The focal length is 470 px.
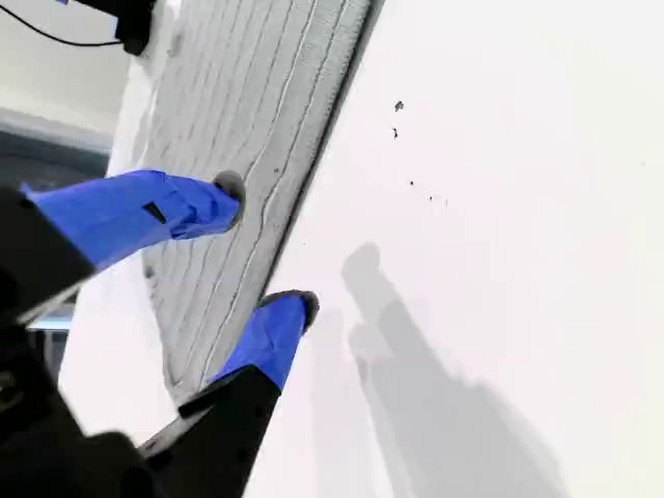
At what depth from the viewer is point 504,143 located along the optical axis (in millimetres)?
116

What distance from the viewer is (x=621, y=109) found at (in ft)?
0.316

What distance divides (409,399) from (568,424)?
0.146 feet

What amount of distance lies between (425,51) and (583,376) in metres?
0.100

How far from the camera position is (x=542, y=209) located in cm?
10.6

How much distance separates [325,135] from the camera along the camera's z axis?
7.36 inches

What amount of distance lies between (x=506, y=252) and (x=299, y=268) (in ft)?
0.305

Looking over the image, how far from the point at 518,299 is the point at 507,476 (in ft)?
0.130

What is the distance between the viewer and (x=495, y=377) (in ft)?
0.364

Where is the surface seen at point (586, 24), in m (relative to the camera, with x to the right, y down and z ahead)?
(0.056, -0.050, 0.105)

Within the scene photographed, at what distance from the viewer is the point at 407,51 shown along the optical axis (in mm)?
149

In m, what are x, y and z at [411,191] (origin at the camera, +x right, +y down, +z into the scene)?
(0.022, -0.017, 0.138)

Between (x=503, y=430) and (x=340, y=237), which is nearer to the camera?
(x=503, y=430)

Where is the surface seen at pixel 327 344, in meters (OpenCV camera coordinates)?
(-0.003, 0.034, 0.165)

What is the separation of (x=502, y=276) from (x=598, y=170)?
31mm

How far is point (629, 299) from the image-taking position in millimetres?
91

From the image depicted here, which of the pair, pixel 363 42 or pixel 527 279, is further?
pixel 363 42

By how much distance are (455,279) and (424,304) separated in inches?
0.49

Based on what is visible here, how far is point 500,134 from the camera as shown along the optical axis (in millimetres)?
117

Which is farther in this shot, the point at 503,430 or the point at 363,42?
the point at 363,42

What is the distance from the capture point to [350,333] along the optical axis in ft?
0.508
